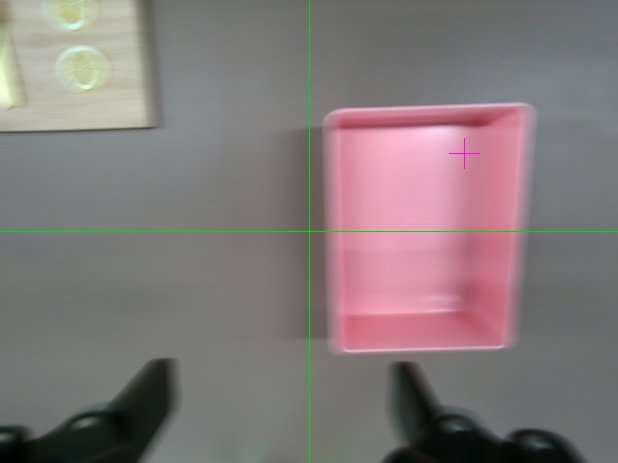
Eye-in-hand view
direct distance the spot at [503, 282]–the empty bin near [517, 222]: 8.9 cm.
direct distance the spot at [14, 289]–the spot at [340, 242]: 53.9 cm.
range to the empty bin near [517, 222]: 47.2 cm.
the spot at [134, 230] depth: 58.3 cm.
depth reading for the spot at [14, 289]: 60.7 cm.
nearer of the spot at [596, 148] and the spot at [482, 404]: The spot at [596, 148].
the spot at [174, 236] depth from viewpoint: 58.4 cm.
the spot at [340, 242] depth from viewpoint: 57.9 cm.
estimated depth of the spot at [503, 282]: 50.9 cm.
